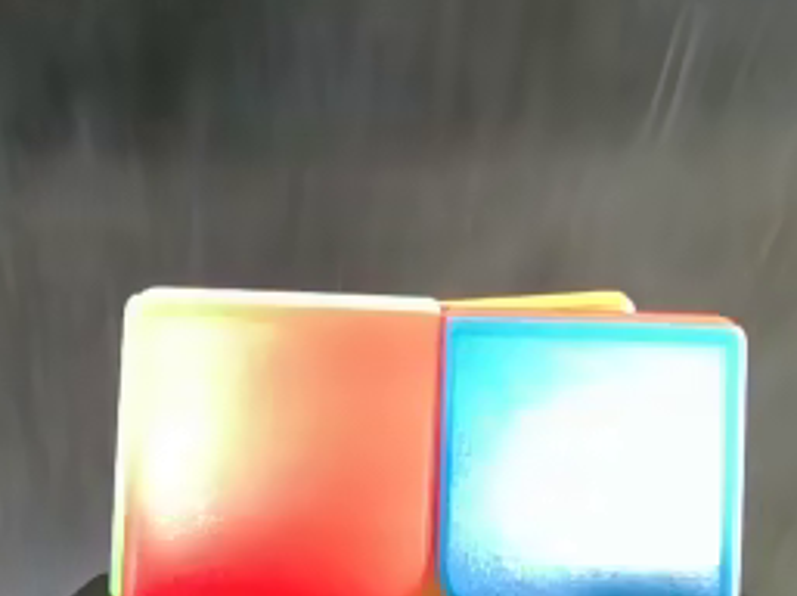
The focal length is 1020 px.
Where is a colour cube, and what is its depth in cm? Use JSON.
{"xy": [426, 510], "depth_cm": 8.4}
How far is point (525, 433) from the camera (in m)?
0.085
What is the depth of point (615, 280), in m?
0.237
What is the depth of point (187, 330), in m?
0.085
